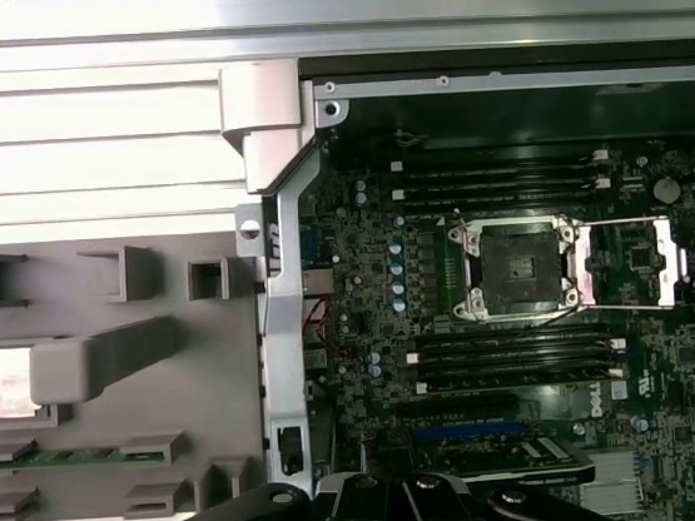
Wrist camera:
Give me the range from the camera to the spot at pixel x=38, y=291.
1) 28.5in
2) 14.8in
2) 14.8in

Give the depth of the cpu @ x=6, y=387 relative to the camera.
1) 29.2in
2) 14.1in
2) 14.1in

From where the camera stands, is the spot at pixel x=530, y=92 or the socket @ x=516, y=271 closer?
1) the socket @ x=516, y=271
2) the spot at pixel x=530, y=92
2) the spot at pixel x=530, y=92

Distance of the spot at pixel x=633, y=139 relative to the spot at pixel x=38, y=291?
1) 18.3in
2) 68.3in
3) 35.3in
1) 18.3in

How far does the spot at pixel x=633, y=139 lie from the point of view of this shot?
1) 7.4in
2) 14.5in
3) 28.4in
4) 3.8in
2) 14.5in

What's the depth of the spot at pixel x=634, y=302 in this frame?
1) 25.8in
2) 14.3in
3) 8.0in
2) 14.3in

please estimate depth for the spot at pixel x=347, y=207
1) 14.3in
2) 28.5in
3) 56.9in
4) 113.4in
1) 14.3in

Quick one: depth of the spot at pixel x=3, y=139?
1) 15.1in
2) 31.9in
1) 15.1in

